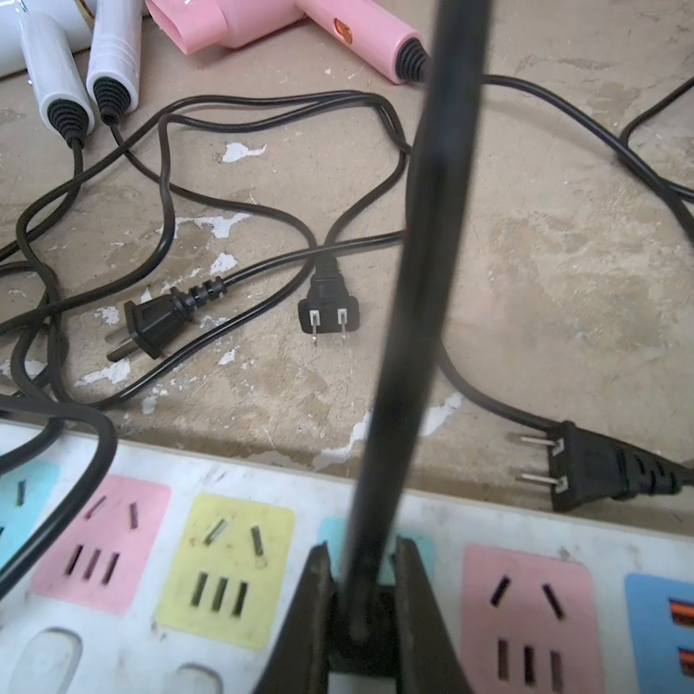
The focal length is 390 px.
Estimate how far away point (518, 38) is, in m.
0.319
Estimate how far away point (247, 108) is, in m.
0.298
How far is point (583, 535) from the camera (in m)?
0.111
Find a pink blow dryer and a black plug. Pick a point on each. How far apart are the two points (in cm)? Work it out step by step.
Pink blow dryer: pixel (198, 22), depth ~ 30.2 cm
Black plug: pixel (329, 307), depth ~ 17.7 cm
Offset across the image ~ 24.3 cm
Depth offset = 30.2 - 17.7 = 12.5 cm
Straight-line distance = sqrt(offset across the image**2 + depth offset**2) = sqrt(24.3**2 + 12.5**2) = 27.3 cm
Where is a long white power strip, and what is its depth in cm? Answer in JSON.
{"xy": [152, 603], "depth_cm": 11.1}
